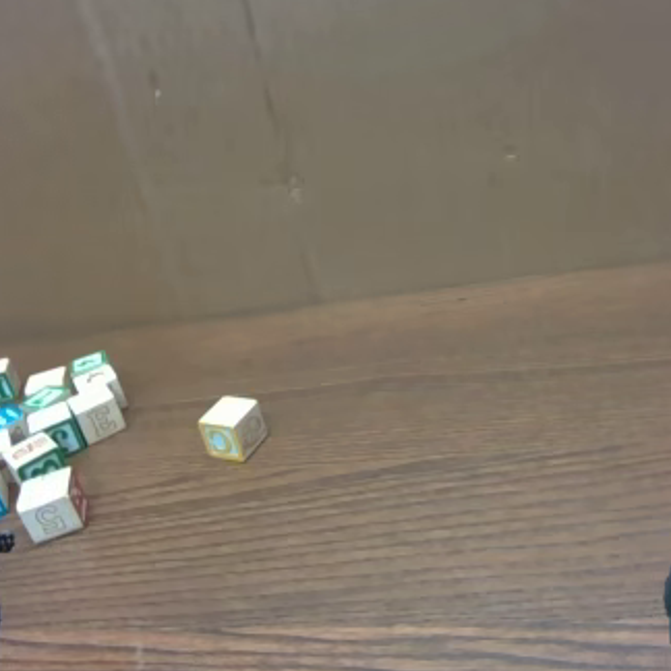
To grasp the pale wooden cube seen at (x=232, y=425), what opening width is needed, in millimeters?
44 mm

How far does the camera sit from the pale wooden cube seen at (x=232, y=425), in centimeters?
43.2 cm

